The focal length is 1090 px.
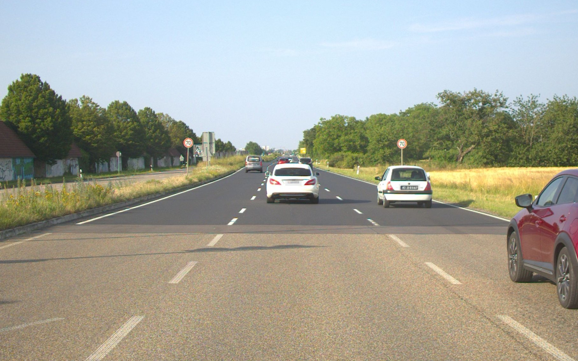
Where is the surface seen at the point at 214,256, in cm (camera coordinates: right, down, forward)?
(-121, 122, 1773)

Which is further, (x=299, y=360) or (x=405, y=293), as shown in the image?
(x=405, y=293)

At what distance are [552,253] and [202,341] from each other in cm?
489

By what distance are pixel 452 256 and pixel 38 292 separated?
7.81 metres

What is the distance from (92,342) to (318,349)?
76.3 inches

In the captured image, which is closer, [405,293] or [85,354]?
[85,354]

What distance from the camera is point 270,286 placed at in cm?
1370

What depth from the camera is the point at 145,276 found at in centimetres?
1464

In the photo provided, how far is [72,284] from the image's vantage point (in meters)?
13.6

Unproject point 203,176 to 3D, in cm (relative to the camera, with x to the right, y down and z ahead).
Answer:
(-491, -22, 6246)

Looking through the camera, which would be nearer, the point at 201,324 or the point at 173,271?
the point at 201,324

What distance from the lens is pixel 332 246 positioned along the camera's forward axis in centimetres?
1986

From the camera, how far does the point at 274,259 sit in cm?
1738

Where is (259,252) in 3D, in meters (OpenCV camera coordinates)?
(-0.50, 1.22, 18.64)

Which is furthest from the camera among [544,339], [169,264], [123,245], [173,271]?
[123,245]

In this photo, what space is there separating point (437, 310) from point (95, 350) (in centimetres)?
410

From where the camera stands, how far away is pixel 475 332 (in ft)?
33.2

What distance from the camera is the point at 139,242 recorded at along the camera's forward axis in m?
20.4

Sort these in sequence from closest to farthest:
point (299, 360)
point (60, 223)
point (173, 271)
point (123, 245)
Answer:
point (299, 360) → point (173, 271) → point (123, 245) → point (60, 223)

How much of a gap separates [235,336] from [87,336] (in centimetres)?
131

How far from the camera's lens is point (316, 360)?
8574mm

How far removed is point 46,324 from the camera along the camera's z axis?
33.8ft

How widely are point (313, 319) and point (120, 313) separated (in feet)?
6.41
